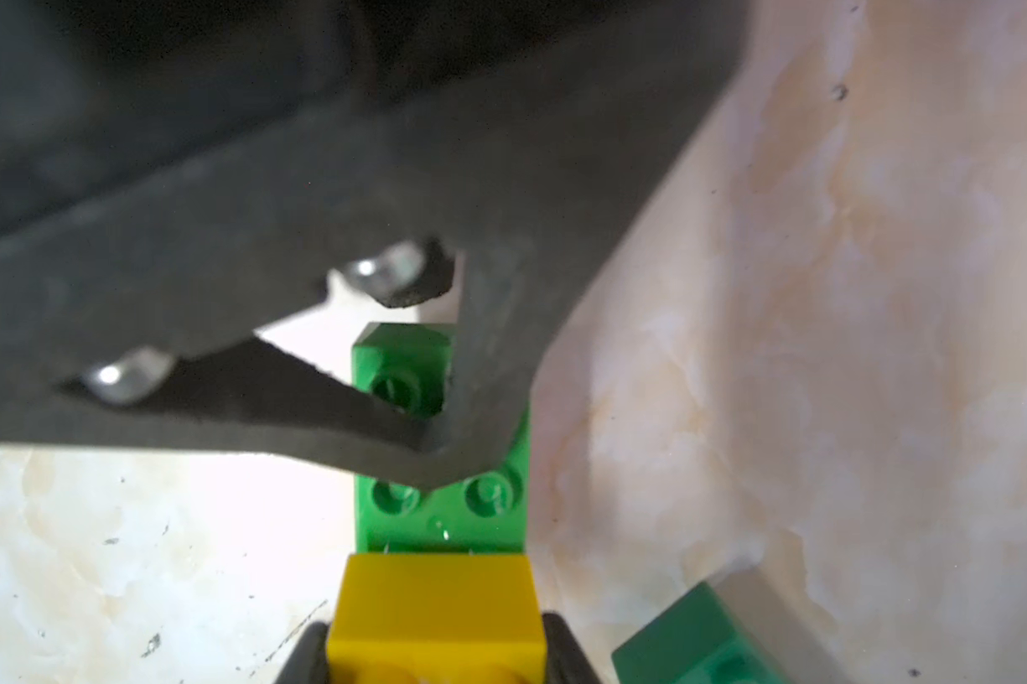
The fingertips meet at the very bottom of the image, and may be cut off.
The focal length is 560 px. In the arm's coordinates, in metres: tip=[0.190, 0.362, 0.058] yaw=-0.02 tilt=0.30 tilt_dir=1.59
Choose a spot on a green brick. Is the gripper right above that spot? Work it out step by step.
Green brick: at (435, 518)
Going straight down, the gripper lands at: (445, 659)
Offset right in the image ≈ -0.001 m
Offset up in the image ≈ 0.020 m
Image right, in the arm's axes = (cos(yaw), sin(yaw)) = (cos(-0.02), sin(-0.02)) = (1.000, -0.020)
Image up, in the arm's axes = (-sin(yaw), cos(yaw)) = (0.020, 1.000)
Move = offset right · image right + offset up · image up = -0.001 · (1.000, -0.020) + 0.020 · (0.020, 1.000) = (-0.001, 0.020) m
Target = tip + move = (0.190, 0.362) + (-0.001, 0.020) = (0.189, 0.382) m
Length of the move = √((-0.001)² + 0.020²) = 0.02002 m
Lined up (within 0.02 m)? 0.02002 ≥ 0.02, so no
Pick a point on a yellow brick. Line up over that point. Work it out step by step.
Yellow brick: at (435, 598)
Going straight down, the gripper lands at: (445, 659)
Offset right in the image ≈ -0.001 m
Offset up in the image ≈ 0.014 m
Image right, in the arm's axes = (cos(yaw), sin(yaw)) = (cos(-0.02), sin(-0.02)) = (1.000, -0.020)
Image up, in the arm's axes = (-sin(yaw), cos(yaw)) = (0.020, 1.000)
Move = offset right · image right + offset up · image up = -0.001 · (1.000, -0.020) + 0.014 · (0.020, 1.000) = (-0.001, 0.014) m
Target = tip + move = (0.190, 0.362) + (-0.001, 0.014) = (0.189, 0.376) m
Length of the move = √((-0.001)² + 0.014²) = 0.014 m
Lined up to begin with (within 0.02 m)? 0.014 < 0.02, so yes
